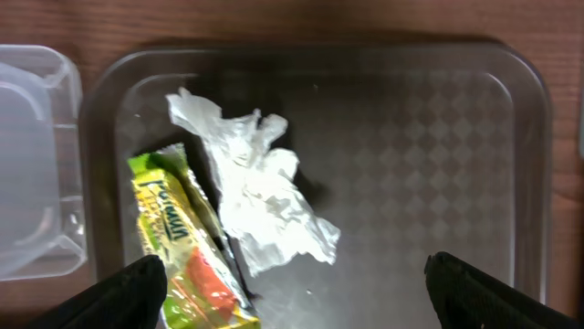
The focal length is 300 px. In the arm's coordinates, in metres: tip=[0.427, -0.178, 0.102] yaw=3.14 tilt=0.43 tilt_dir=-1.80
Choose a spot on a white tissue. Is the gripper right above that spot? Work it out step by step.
White tissue: at (268, 218)
Going straight down, the gripper lands at: (278, 218)
Error right in the image ≈ -0.006 m
Error up in the image ≈ 0.000 m
Image right, in the arm's axes = (cos(yaw), sin(yaw)) = (cos(3.14), sin(3.14)) = (-1.000, 0.002)
Image up, in the arm's axes = (-sin(yaw), cos(yaw)) = (-0.002, -1.000)
Move = error right * image right + error up * image up = -0.006 * (-1.000, 0.002) + 0.000 * (-0.002, -1.000) = (0.006, 0.000) m
Goal = tip + move = (0.427, -0.178) + (0.006, 0.000) = (0.433, -0.178) m
Length of the move = sqrt(0.006^2 + 0.000^2) = 0.006 m
Lined up (within 0.02 m)? 0.006 < 0.02, so yes
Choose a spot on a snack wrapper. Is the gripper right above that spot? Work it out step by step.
Snack wrapper: at (205, 302)
Going straight down, the gripper lands at: (278, 218)
Error right in the image ≈ -0.046 m
Error up in the image ≈ -0.057 m
Image right, in the arm's axes = (cos(yaw), sin(yaw)) = (cos(3.14), sin(3.14)) = (-1.000, 0.002)
Image up, in the arm's axes = (-sin(yaw), cos(yaw)) = (-0.002, -1.000)
Move = error right * image right + error up * image up = -0.046 * (-1.000, 0.002) + (-0.057) * (-0.002, -1.000) = (0.046, 0.057) m
Goal = tip + move = (0.427, -0.178) + (0.046, 0.057) = (0.473, -0.121) m
Length of the move = sqrt(0.046^2 + 0.057^2) = 0.073 m
Lined up (within 0.02 m)? 0.073 >= 0.02, so no
